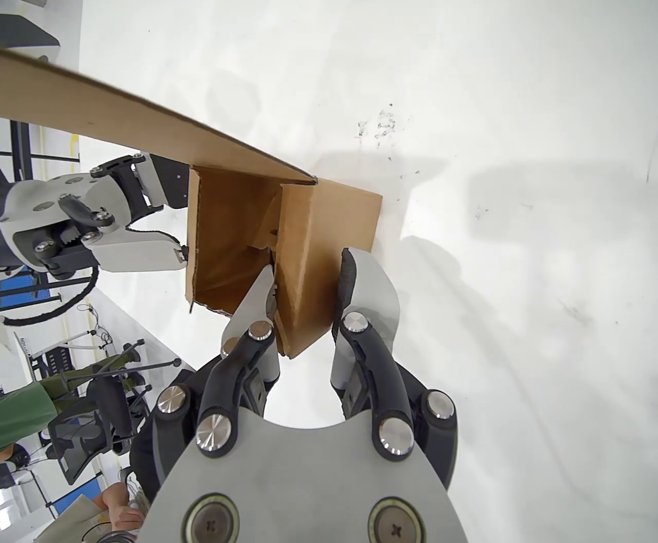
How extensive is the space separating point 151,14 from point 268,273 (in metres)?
0.368

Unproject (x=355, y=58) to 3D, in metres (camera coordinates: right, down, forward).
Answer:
(0.030, -0.131, 0.149)

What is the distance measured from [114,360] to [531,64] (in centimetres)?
228.7

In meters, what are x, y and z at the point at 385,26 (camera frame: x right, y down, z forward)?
(0.046, -0.142, 0.135)

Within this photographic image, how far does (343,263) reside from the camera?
11.6cm

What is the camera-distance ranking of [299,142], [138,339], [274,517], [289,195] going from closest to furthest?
[274,517] → [289,195] → [299,142] → [138,339]

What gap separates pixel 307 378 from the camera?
215 mm

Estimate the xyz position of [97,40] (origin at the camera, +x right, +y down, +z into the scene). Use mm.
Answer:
(-330, -357, 354)

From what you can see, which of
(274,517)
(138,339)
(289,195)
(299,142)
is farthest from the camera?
(138,339)

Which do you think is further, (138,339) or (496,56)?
(138,339)

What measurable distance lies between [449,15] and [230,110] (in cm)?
17.8

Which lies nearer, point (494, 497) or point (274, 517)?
point (274, 517)

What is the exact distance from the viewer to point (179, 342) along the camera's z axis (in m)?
0.334

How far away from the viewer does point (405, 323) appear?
15.8 centimetres

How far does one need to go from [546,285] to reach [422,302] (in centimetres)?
6.3

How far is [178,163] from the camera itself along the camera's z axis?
8.23 inches

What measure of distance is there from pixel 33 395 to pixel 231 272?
83.52 inches

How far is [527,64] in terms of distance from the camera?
0.102 meters

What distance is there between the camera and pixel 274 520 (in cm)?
4.5

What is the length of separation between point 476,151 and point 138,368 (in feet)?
6.496

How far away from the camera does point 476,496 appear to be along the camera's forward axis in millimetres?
144

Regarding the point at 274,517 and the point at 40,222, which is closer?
the point at 274,517

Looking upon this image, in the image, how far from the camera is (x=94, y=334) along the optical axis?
7.842ft
